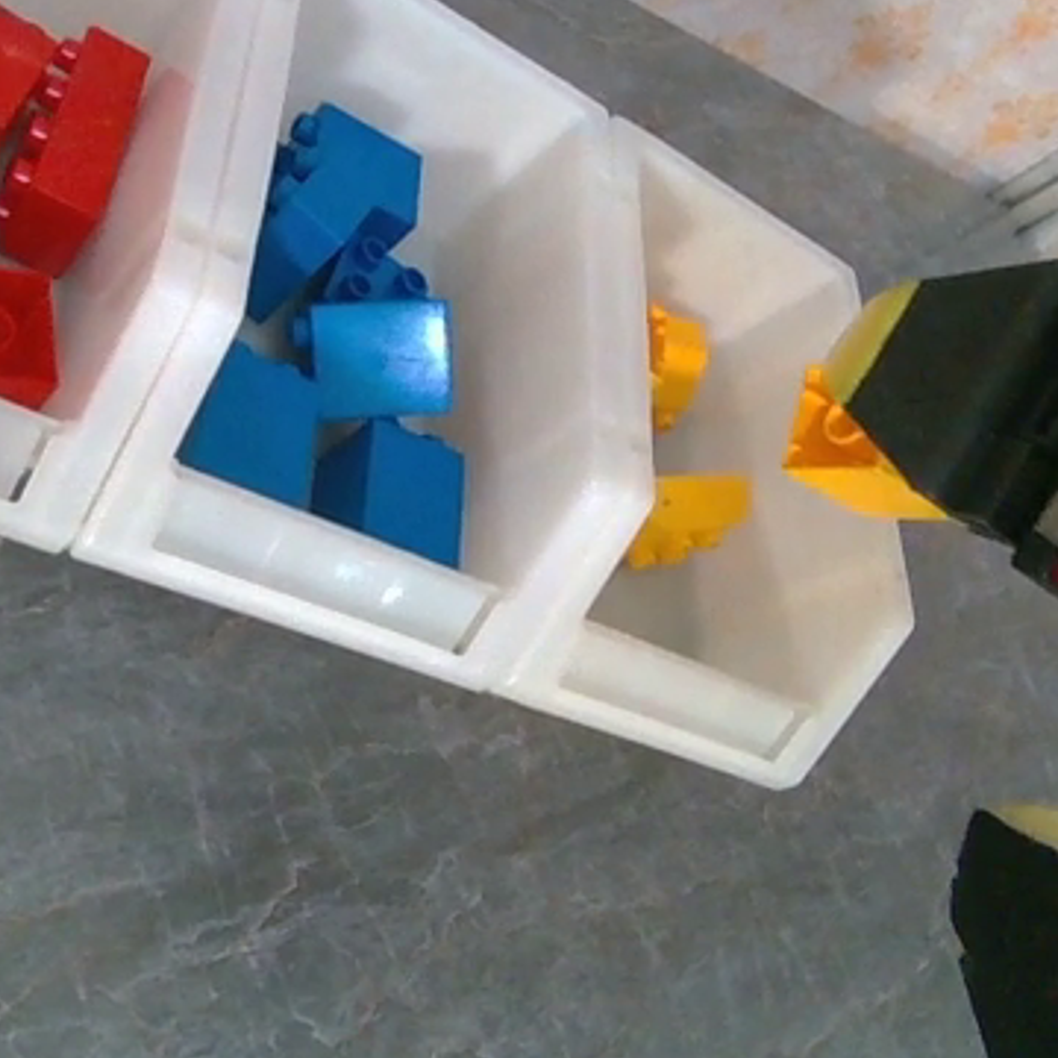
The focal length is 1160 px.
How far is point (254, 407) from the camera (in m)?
0.296
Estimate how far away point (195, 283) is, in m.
0.243
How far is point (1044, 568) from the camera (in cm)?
24.1
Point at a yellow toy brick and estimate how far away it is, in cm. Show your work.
Pixel: (697, 506)
Opposite edges: (689, 477), (689, 553)
Span in pixels = 553 - 477 = 76 px
Real span: about 2.5 cm
Distance from the camera = focal length * real span / span in pixels = 1160 * 2.5 / 76 = 38.2 cm
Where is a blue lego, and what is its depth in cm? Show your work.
Pixel: (377, 354)
Opposite edges: (311, 362), (451, 356)
Span in pixels = sqrt((451 - 311)^2 + (362 - 356)^2) = 140 px
Real span: about 3.9 cm
Distance from the camera = focal length * real span / span in pixels = 1160 * 3.9 / 140 = 32.3 cm
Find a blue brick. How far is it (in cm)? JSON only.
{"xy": [254, 427], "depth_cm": 29.4}
